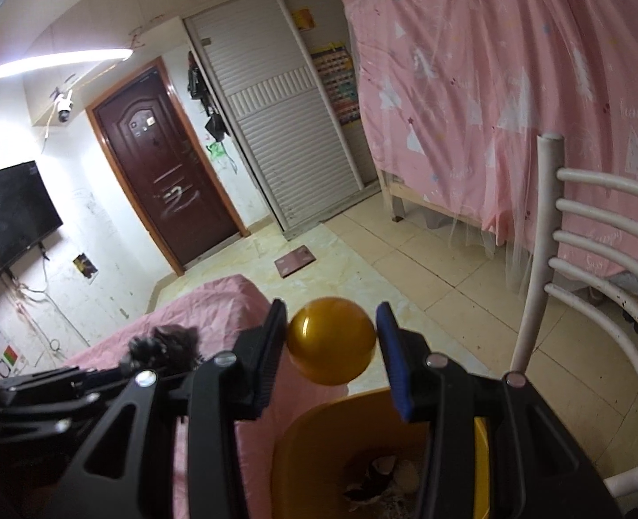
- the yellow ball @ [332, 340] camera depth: 0.10 m.
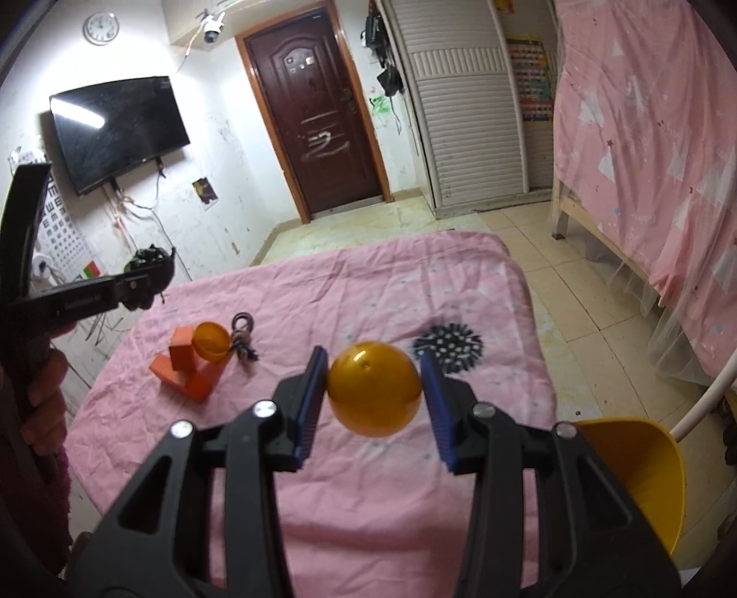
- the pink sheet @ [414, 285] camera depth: 0.26 m.
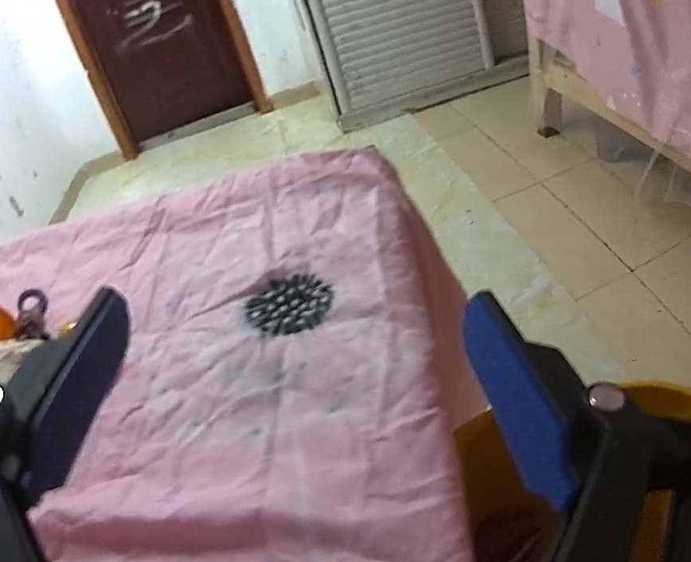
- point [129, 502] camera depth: 0.19 m.
